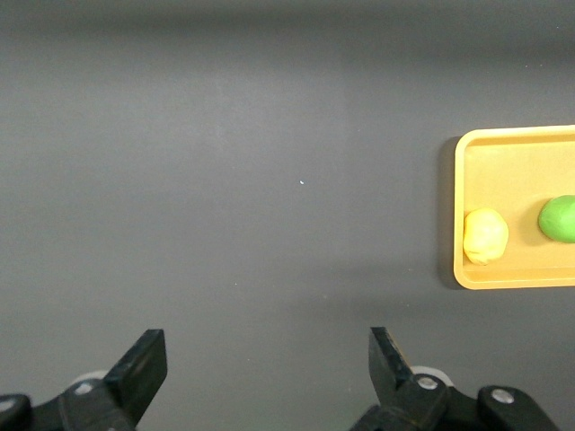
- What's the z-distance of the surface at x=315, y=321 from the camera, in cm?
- About 62.9 centimeters from the camera.
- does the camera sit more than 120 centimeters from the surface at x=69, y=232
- no
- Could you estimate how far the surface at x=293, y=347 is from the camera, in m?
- Depth: 0.636 meters.
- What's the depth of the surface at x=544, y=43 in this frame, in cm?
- Close to 55.9 centimeters.
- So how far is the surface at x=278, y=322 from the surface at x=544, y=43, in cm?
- My estimate is 64.4 centimeters.
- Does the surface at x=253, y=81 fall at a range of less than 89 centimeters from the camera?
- yes
